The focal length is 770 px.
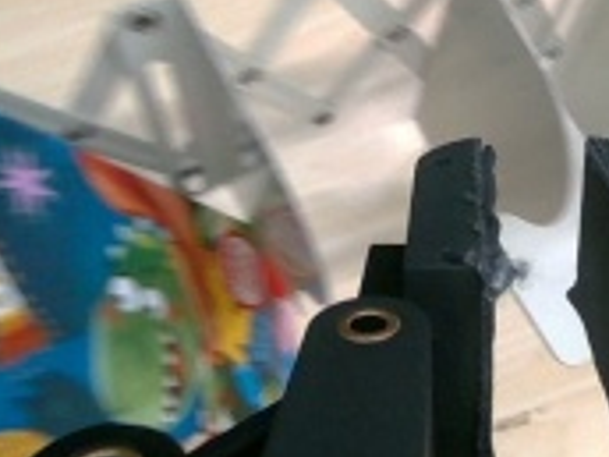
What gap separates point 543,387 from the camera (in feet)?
1.17

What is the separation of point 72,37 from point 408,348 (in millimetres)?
407

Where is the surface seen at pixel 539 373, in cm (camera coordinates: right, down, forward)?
(11.2, 7.0, 35.8)

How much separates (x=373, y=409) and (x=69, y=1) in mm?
429

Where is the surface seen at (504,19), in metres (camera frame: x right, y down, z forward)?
(0.069, -0.072, 0.254)

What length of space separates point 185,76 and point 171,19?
0.03 metres

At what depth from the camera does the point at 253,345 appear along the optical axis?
330mm

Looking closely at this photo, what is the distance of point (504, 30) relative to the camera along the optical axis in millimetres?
257

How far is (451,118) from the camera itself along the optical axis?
338 millimetres

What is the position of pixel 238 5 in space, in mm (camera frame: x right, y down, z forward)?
(-36, -127, 444)

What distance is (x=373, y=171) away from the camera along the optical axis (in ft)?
1.32

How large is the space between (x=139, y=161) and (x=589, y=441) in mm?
233

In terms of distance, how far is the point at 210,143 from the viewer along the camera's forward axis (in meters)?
0.30

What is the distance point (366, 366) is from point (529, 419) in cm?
31.0

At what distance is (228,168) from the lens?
0.990 feet

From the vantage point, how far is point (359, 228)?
1.275 feet

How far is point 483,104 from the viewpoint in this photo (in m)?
0.30

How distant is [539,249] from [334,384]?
0.34 metres
